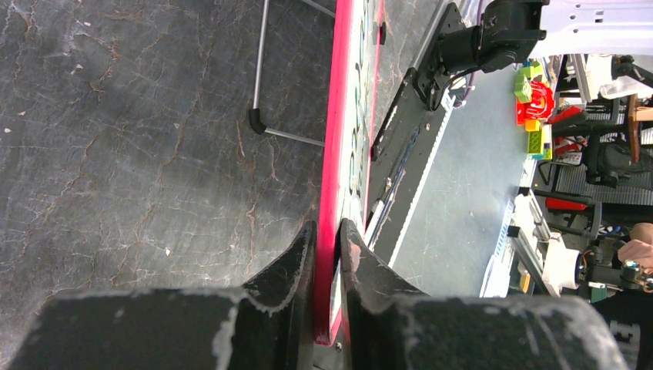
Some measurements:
> Under 5.3 centimeters from my fingertips to the board at pixel 336,202? Reply YES or NO.
YES
